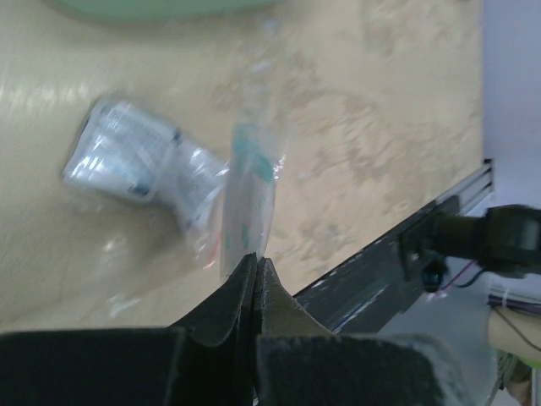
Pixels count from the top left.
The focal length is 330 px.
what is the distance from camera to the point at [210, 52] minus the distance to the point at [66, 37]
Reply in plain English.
The range offset of the point at [210, 52] beyond the point at [66, 37] is 6 cm.
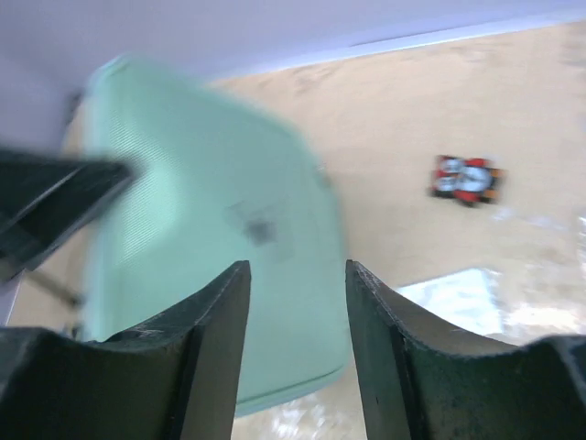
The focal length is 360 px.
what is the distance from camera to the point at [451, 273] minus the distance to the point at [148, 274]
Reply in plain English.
The range offset of the point at [451, 273] beyond the point at [148, 274] is 20 cm.
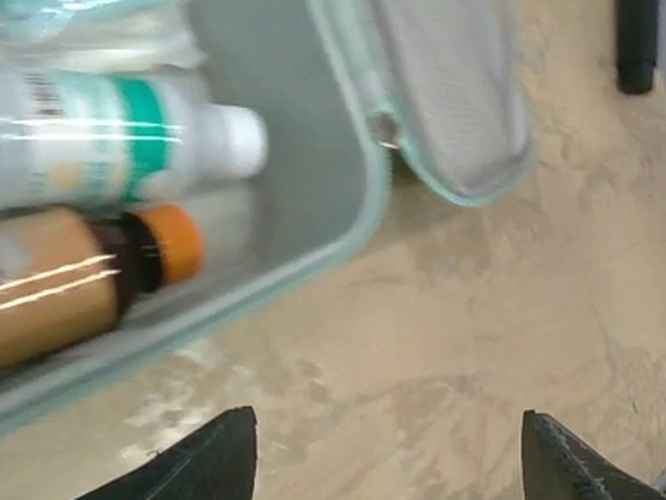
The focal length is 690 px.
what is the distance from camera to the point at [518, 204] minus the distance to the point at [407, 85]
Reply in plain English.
The range offset of the point at [518, 204] beyond the point at [407, 85] is 18 cm.
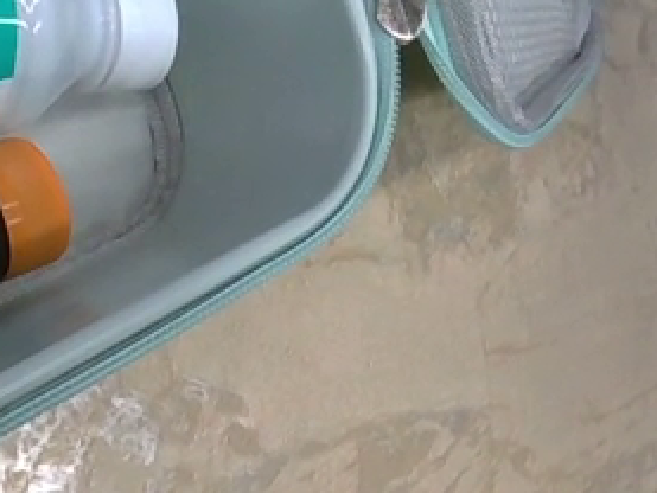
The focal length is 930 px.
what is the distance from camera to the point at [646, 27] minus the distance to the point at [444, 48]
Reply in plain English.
The range offset of the point at [646, 27] beyond the point at [444, 48] is 24 cm.
